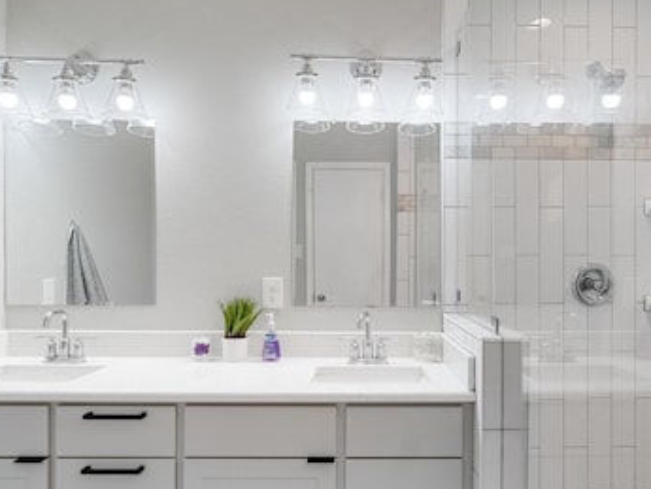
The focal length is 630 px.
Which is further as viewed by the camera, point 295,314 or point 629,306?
point 295,314

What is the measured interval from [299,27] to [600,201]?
5.21 feet

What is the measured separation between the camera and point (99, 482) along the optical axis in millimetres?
1846

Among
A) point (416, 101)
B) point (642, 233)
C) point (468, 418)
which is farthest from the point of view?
point (416, 101)

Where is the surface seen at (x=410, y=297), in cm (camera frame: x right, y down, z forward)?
(33, 20, 237)

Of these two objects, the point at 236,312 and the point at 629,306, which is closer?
the point at 629,306

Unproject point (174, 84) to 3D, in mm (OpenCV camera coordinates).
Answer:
(-568, -608, 2459)

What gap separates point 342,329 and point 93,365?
35.9 inches

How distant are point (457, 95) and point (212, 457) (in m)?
1.48

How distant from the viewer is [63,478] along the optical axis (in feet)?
6.08

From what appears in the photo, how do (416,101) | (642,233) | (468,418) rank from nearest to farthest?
(642,233)
(468,418)
(416,101)

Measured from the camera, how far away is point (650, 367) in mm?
1033

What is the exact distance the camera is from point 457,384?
1892 mm

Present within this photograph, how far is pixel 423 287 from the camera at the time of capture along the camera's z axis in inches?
93.2

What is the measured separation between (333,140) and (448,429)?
1.16m

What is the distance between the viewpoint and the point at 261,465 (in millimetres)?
1820

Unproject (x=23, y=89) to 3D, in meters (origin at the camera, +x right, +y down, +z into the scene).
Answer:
(-1.14, -0.58, 2.49)

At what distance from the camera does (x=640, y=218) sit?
1.08 meters

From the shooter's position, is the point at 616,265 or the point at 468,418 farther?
the point at 468,418

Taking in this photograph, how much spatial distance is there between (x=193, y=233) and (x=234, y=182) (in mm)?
251

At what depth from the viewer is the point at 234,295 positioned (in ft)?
7.96

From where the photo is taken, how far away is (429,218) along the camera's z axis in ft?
7.75

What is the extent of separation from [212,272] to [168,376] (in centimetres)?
49
